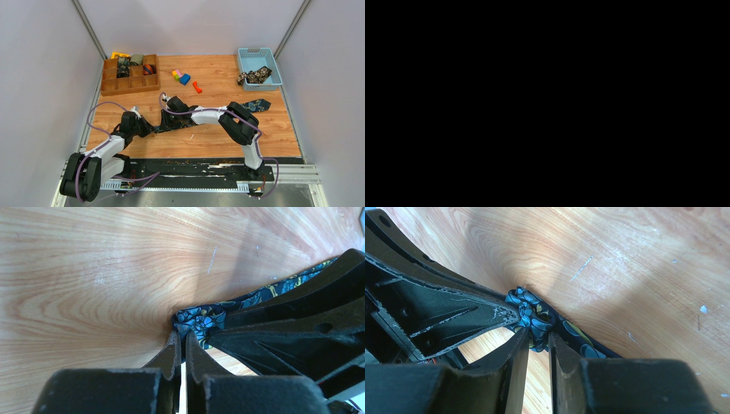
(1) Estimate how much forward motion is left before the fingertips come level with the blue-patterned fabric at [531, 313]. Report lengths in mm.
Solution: 10 millimeters.
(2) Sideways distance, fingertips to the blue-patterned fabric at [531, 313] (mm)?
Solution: Left 6 millimeters.
